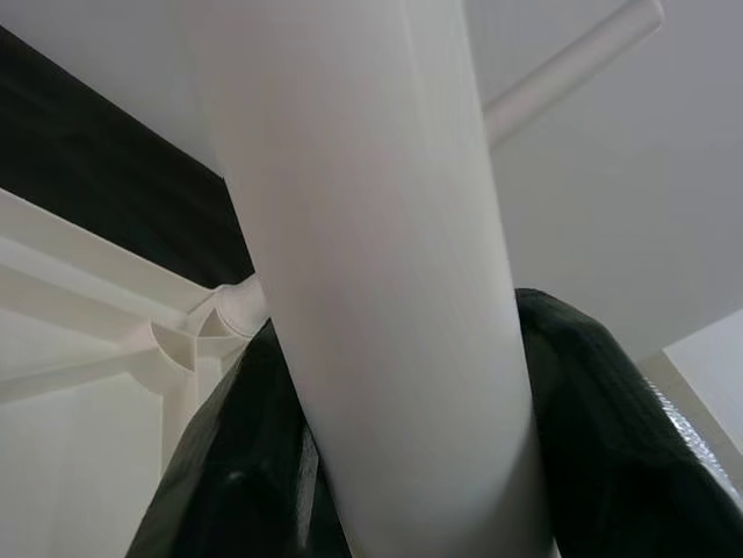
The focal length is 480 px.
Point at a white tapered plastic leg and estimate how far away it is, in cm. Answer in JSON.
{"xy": [344, 111], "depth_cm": 5.6}
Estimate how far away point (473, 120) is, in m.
0.062
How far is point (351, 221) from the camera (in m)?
0.058
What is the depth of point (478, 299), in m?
0.061
